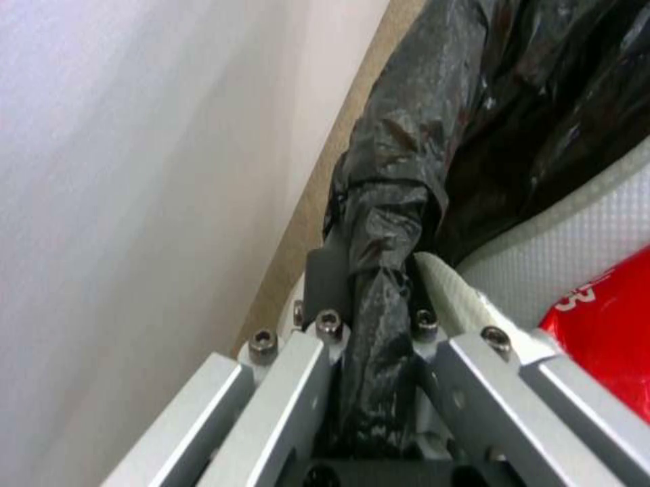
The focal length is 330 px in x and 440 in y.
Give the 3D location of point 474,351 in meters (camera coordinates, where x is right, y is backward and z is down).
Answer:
(0.037, -0.082, 0.020)

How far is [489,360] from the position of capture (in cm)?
8.0

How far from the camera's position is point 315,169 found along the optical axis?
1.795 ft

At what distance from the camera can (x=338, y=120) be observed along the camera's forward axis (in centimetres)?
58.5

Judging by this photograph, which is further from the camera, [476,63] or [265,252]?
[265,252]

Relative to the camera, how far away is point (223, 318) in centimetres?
42.5

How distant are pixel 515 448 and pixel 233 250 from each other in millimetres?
357

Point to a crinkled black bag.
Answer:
[474,101]

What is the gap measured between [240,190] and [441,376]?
31.0 cm

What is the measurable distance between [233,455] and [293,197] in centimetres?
44.7

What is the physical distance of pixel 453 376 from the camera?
0.275 ft

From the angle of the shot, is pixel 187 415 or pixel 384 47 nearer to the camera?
pixel 187 415

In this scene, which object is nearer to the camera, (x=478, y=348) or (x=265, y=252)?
(x=478, y=348)

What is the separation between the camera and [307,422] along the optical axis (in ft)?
0.267

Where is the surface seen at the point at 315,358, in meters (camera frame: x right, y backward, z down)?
(-0.002, -0.084, 0.022)

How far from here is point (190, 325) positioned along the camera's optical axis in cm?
36.2

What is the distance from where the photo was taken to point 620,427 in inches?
2.65
